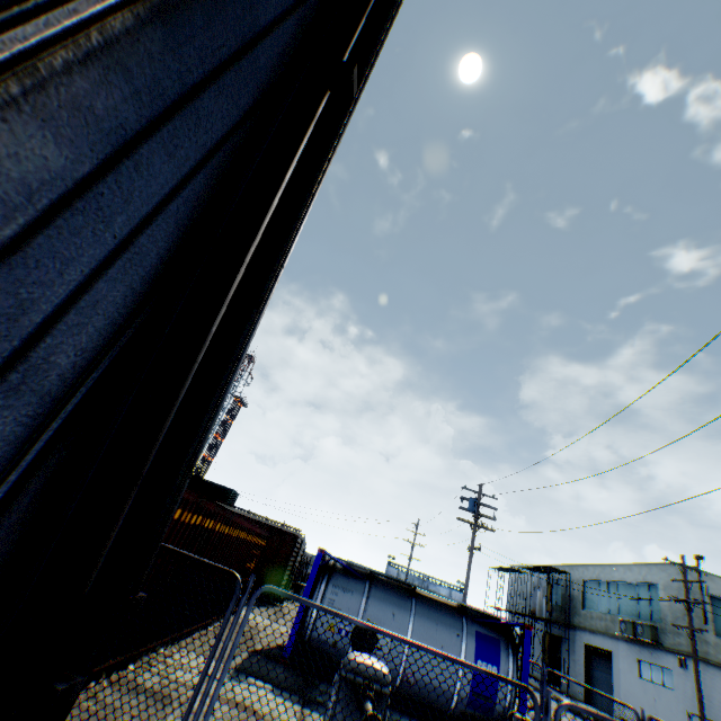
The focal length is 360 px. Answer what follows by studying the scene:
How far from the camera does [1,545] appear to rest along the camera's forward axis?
1.78 m

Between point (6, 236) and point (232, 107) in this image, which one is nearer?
point (6, 236)

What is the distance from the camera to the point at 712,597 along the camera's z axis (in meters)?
23.5

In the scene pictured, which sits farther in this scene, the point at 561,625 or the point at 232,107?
the point at 561,625

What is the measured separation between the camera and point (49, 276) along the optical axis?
5.26ft

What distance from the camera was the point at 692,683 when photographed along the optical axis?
2128 cm

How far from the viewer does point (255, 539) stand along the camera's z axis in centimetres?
1332

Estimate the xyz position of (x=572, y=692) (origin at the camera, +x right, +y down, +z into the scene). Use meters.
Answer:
(17.75, 27.72, 30.12)

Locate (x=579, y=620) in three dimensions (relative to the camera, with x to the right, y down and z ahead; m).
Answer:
(19.28, 22.85, 31.72)

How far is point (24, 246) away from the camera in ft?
4.82

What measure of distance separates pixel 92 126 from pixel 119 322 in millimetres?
972

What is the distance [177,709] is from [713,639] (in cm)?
3187

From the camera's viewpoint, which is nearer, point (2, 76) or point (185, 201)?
point (2, 76)

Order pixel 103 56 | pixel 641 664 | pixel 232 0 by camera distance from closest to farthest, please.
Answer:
pixel 103 56 → pixel 232 0 → pixel 641 664

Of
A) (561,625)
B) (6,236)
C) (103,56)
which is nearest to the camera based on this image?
(6,236)

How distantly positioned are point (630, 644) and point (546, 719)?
32.7m

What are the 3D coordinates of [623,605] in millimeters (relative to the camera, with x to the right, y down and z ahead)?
(20340, 18946, 27875)

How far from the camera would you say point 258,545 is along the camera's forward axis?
14258mm

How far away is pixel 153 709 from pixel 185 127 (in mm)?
7805

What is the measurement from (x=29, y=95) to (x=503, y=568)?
2101 inches

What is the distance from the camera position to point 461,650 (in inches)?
415

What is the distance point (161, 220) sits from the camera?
2.15m

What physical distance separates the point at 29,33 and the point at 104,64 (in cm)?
31
